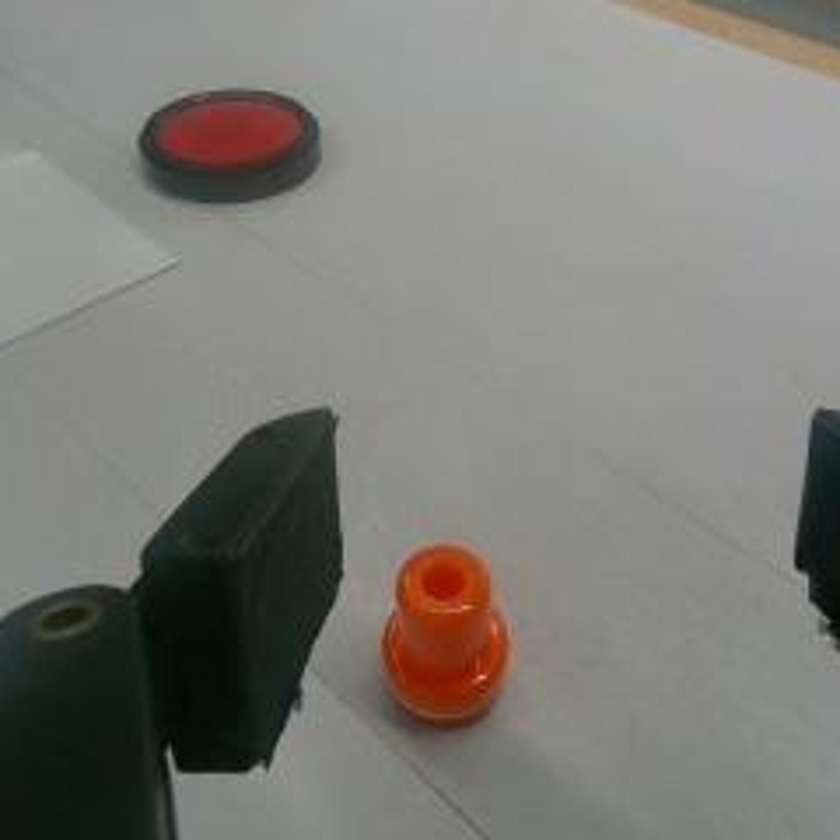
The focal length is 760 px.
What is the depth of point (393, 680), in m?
0.150
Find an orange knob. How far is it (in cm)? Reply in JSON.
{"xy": [446, 645], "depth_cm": 14.0}
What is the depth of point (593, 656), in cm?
17.2
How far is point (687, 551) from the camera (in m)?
0.192
